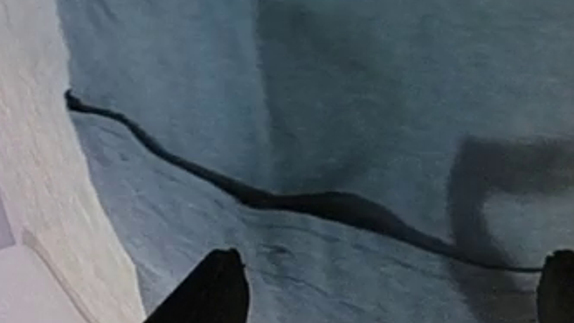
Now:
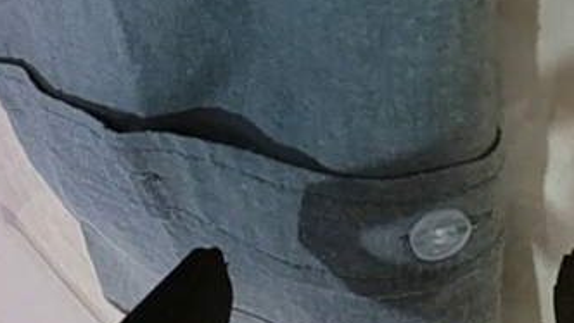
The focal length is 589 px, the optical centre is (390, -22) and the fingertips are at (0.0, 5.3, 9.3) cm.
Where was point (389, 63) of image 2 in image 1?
[551, 180]
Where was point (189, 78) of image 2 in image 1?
[329, 165]
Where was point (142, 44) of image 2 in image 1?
[289, 130]
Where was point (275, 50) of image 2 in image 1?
[422, 152]
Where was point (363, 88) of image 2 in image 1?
[521, 197]
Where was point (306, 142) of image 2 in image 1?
[452, 235]
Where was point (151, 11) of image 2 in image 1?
[303, 103]
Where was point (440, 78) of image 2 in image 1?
out of view
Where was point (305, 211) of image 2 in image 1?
[447, 295]
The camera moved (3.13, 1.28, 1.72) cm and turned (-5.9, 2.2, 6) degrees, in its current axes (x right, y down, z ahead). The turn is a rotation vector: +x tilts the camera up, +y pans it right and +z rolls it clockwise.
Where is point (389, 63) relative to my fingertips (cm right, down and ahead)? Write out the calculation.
Same point in image 1: (551, 180)
Lens distortion: large, but it mostly cancels out here
With the camera's turn undone = (551, 180) rotated by (5.9, -2.2, -6) degrees = (539, 97)
Disparity in x = 539 - 389 = 150 px
Pixels from centre = 539 - 390 = 149 px
Depth = (focal length × move right - pixels from centre × move ahead) / disparity = (589 × 3.13 - 149 × 1.72) / 150 = (1843.57 - 256.28) / 150 = 1587.29 / 150 = 10.6 cm
Right of the camera = (x - centre x) × depth / focal length = (389 - 390) × 10.6 / 589 = 0.0 cm
Down from the camera = (y - centre y) × depth / focal length = (63 - (-22)) × 10.6 / 589 = 1.5 cm
From the fingertips = (right, down, depth) - fingertips = (0.0, 1.5, 10.6) - (0.0, 5.3, 9.3) = (0.0, -3.8, 1.3) cm
Between the fingers? no
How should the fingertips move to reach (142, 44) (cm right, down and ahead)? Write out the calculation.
Same point in image 1: (289, 130)
Lens distortion: too large to triangulate
Depth by eye ≈ 13.4 cm
Right of the camera ≈ -6.0 cm
Down from the camera ≈ 1.6 cm
From the fingertips = (right, down, depth) - fingertips = (-6.0, 1.6, 13.4) - (0.0, 5.3, 9.3) = (-6.0, -3.7, 4.1) cm
Between the fingers? no
